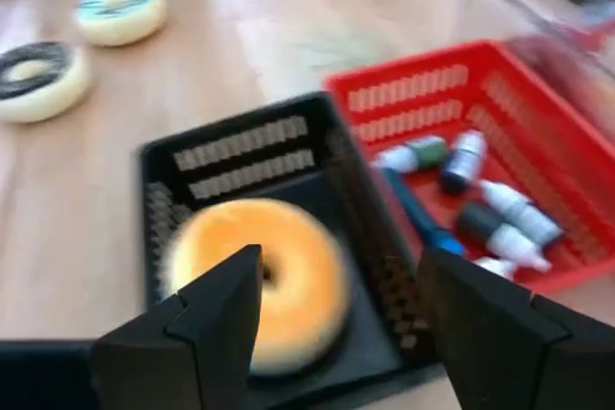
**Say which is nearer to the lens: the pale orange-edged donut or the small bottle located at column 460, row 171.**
The pale orange-edged donut

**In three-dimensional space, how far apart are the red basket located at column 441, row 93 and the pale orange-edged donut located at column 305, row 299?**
Roughly 16.6cm

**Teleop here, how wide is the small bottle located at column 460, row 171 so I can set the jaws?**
Roughly 2.0cm

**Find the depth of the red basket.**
Roughly 25.9cm

